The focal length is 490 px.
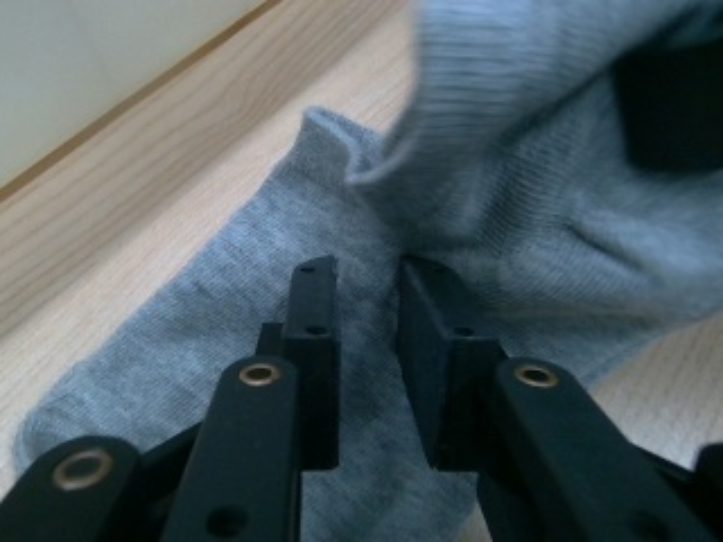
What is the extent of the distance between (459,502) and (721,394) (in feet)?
0.212

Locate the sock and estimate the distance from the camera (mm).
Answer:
(215,328), 95 mm

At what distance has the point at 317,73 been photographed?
16.2 cm

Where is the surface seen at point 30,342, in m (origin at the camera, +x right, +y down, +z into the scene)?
(-0.082, 0.018, 0.114)

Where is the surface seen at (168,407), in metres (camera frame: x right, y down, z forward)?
(-0.036, 0.026, 0.089)

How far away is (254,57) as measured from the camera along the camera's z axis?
6.55 inches

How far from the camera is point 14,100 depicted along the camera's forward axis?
0.120 m

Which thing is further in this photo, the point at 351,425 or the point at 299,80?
the point at 299,80

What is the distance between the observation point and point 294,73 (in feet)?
0.531

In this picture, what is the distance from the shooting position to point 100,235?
0.129 meters

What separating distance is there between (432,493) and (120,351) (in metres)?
0.064

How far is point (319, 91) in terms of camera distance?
6.18 inches

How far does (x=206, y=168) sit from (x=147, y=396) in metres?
0.076

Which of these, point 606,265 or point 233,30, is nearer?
point 606,265

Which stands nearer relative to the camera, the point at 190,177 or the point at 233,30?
the point at 190,177

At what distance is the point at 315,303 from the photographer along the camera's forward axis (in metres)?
0.078

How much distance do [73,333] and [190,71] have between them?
0.098 m

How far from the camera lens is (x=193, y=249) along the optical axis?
5.00 inches
